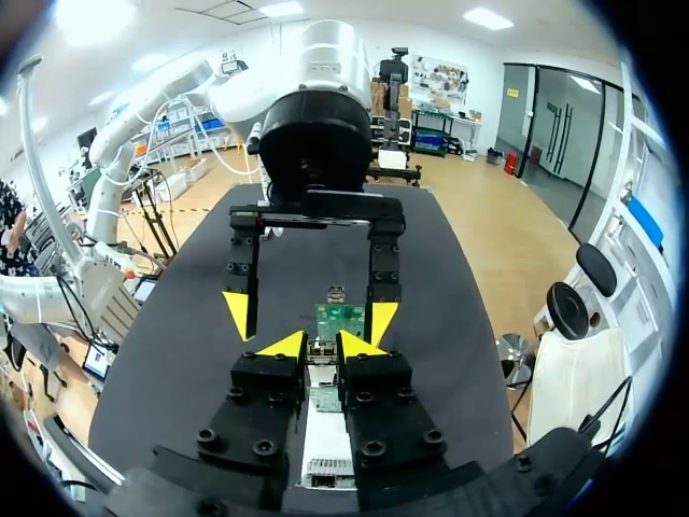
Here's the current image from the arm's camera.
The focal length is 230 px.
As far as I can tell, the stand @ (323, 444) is 7.7 inches from the camera.
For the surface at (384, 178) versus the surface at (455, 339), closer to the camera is the surface at (455, 339).
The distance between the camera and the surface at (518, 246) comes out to 61.2 inches.
